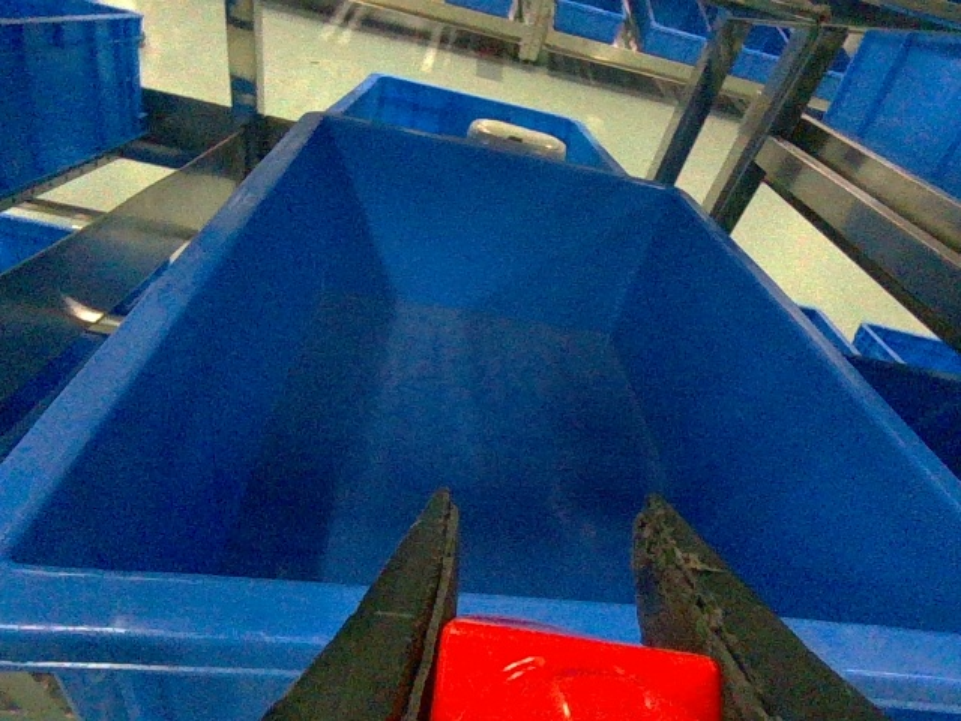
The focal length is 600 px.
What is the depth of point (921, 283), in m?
0.583
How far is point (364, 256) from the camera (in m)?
0.593
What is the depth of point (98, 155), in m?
0.824
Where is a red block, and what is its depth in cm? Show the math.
Pixel: (578, 676)
Edge pixels: (436, 669), (719, 669)
Apparent size = 719 - 436 = 283 px
Real size: about 3.3 cm
Depth = focal length * real size / apparent size = 600 * 3.3 / 283 = 7.0 cm
